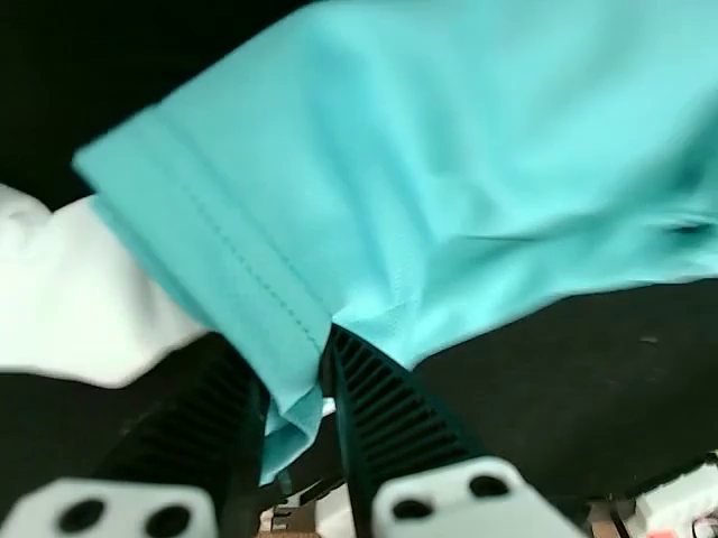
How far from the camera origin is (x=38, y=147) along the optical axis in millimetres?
170

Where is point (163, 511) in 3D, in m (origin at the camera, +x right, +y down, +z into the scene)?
(-0.025, 0.034, 0.071)

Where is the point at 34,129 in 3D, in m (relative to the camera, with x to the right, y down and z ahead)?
(-0.102, -0.044, 0.168)

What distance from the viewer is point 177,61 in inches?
6.27

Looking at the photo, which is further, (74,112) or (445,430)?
(74,112)

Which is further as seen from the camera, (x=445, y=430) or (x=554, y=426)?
(x=554, y=426)

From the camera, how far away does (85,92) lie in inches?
6.41

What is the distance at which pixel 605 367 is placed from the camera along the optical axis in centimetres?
24.7

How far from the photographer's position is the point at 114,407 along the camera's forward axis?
0.226 meters

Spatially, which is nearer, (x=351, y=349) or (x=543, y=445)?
(x=351, y=349)

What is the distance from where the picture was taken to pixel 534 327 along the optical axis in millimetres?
232

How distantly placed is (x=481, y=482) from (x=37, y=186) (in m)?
0.171

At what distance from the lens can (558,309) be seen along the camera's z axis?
0.747 ft

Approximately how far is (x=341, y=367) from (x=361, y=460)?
2.7cm

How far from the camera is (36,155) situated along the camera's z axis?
0.563ft

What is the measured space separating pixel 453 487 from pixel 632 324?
0.643ft

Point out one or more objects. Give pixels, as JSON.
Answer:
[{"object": "teal shirt", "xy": [449, 202]}]

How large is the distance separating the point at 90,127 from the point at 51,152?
17 millimetres
